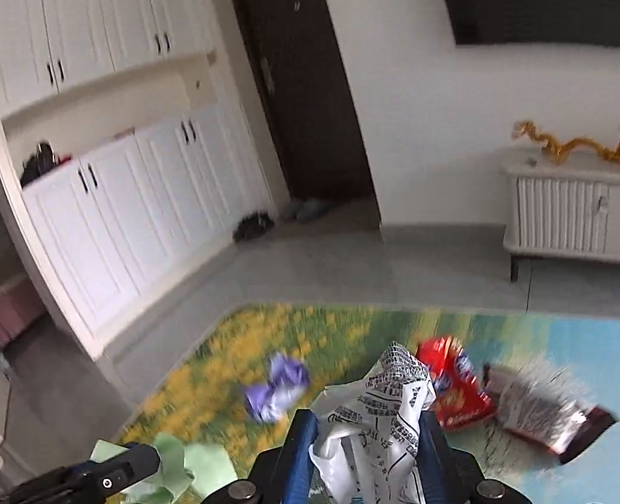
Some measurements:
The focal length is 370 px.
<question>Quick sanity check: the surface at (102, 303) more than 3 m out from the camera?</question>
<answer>no</answer>
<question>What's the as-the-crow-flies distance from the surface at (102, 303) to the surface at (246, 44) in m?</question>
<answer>1.93 m</answer>
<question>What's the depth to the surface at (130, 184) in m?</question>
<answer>1.84 m</answer>
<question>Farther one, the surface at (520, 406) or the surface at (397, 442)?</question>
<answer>the surface at (520, 406)</answer>
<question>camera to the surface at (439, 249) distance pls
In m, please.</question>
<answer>1.50 m</answer>
